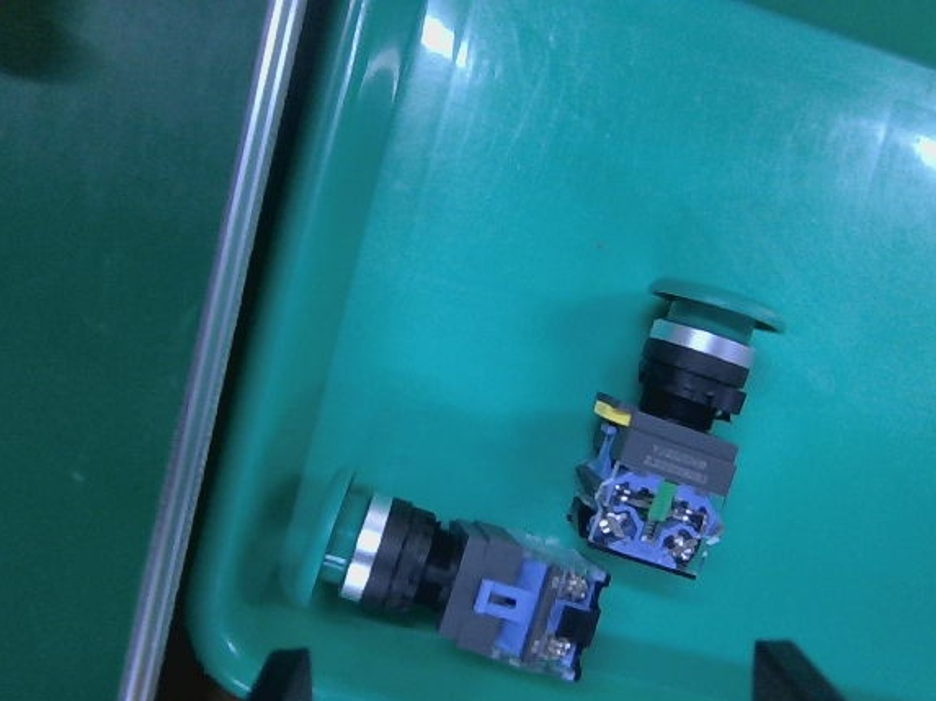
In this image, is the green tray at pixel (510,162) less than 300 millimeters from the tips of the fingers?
Yep.
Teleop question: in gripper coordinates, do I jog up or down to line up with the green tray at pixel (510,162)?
Up.
